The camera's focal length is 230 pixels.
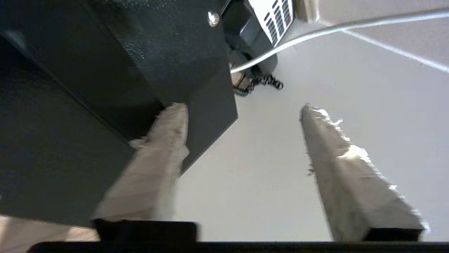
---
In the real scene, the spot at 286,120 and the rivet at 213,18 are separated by 33.5 cm, point to point.
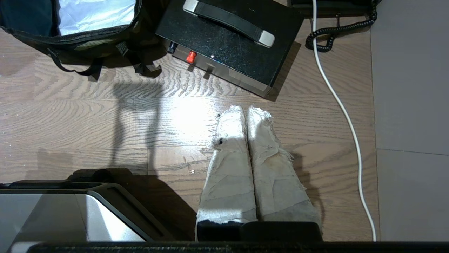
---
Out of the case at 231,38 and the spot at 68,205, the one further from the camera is the case at 231,38.
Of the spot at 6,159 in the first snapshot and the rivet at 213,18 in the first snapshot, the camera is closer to the spot at 6,159 in the first snapshot.
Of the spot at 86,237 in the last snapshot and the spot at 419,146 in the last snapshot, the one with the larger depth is the spot at 419,146 in the last snapshot.
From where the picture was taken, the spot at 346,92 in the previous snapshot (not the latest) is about 39.8 cm away.
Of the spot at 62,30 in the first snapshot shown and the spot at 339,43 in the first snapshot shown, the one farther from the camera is the spot at 339,43 in the first snapshot shown.
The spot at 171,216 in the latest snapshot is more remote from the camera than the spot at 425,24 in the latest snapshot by 16.4 cm.
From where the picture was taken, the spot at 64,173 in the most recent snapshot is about 60.6 cm away.
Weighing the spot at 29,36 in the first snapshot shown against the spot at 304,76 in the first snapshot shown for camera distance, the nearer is the spot at 29,36 in the first snapshot shown.
